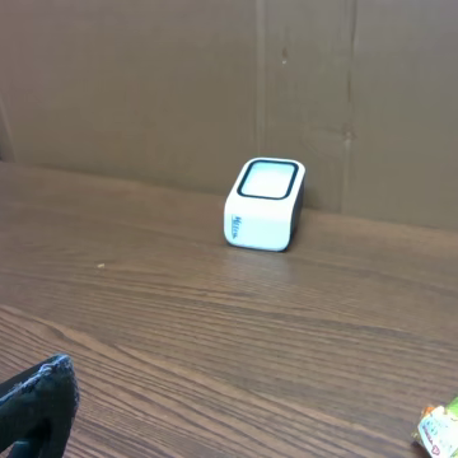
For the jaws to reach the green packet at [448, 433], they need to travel 107mm right, 148mm down and 105mm forward.
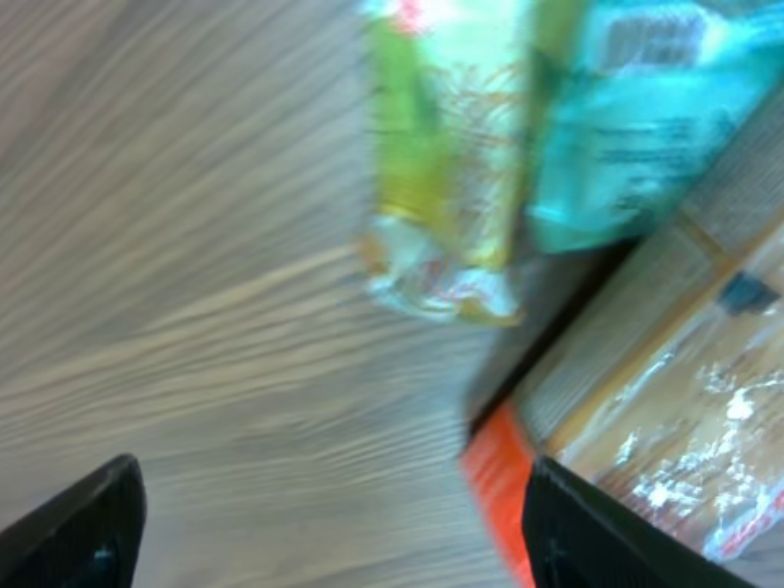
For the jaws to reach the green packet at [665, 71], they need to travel 88mm right, 67mm up and 80mm forward.
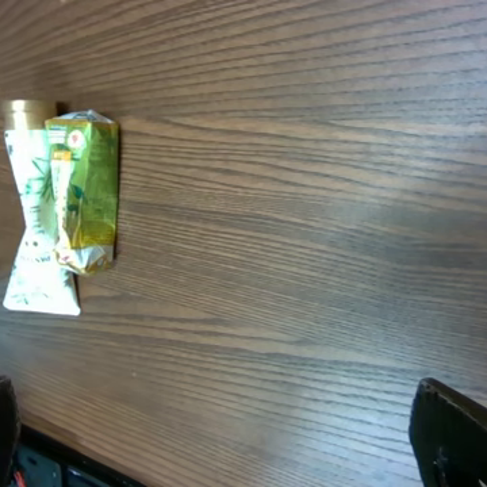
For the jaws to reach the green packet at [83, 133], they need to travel 107mm left, 3mm up and 289mm forward.
